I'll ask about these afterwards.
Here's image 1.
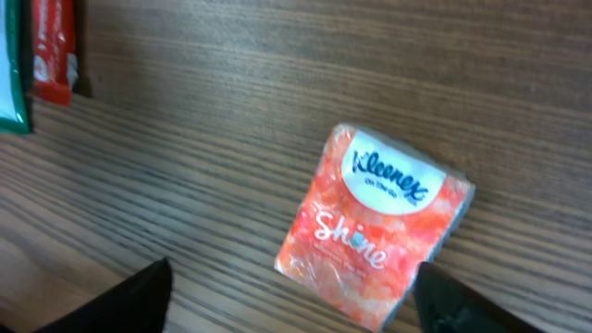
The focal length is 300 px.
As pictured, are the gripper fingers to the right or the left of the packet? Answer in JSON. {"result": "left"}
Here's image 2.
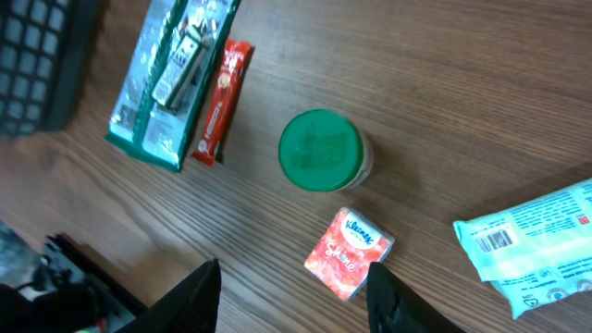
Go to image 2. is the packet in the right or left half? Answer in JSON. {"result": "right"}
